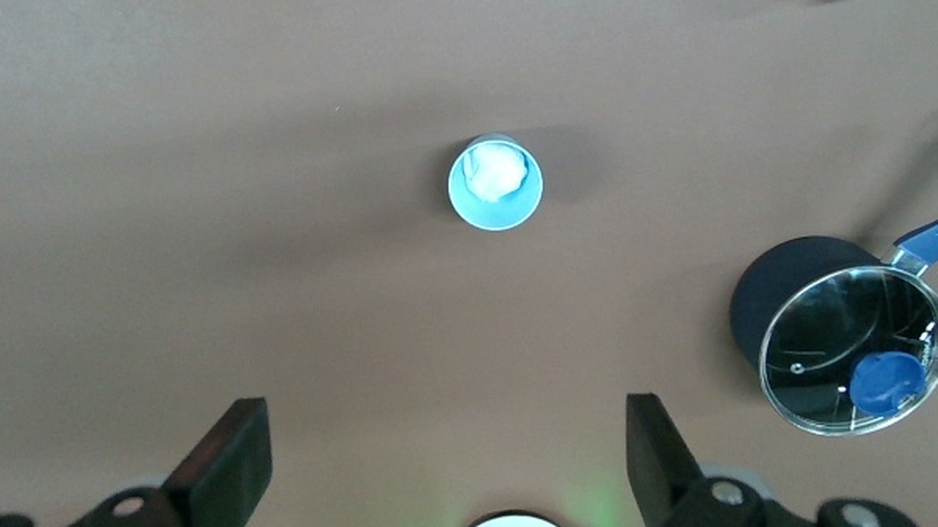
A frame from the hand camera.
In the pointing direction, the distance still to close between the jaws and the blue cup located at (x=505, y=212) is 15.1 in.
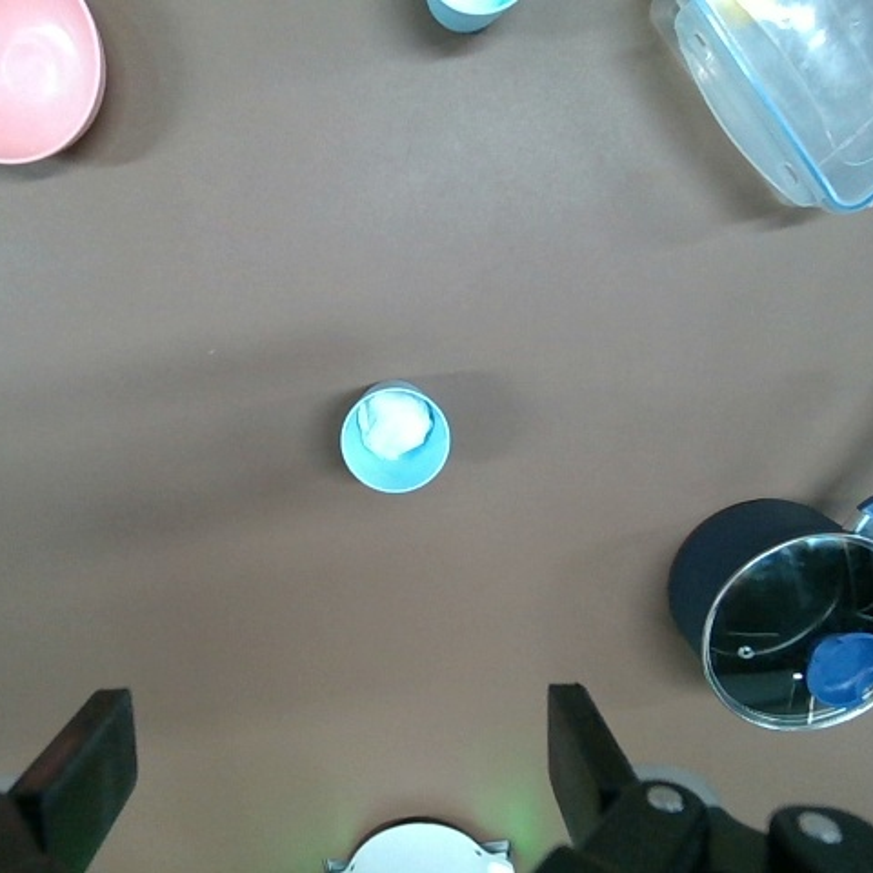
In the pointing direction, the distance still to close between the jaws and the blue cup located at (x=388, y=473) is 15.1 in.
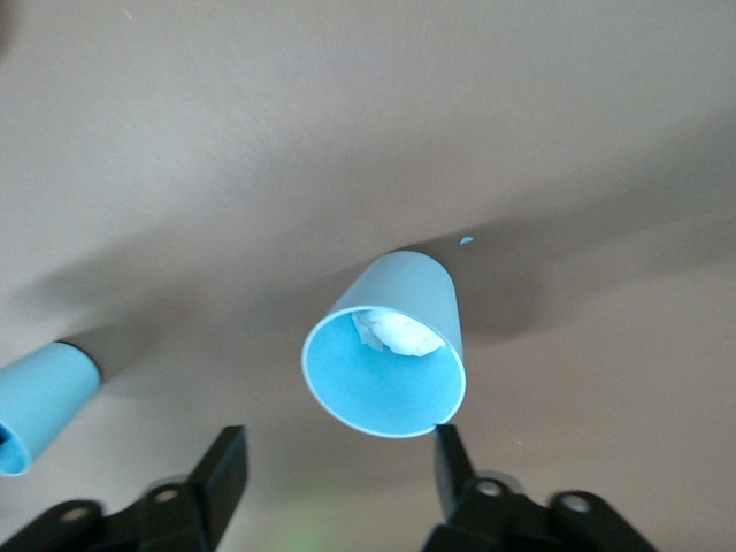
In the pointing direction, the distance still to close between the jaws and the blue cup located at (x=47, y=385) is 6.2 in.
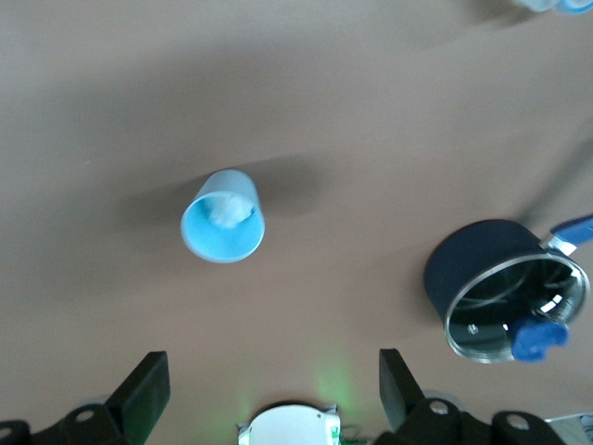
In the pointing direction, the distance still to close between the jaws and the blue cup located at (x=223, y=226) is 9.5 in.
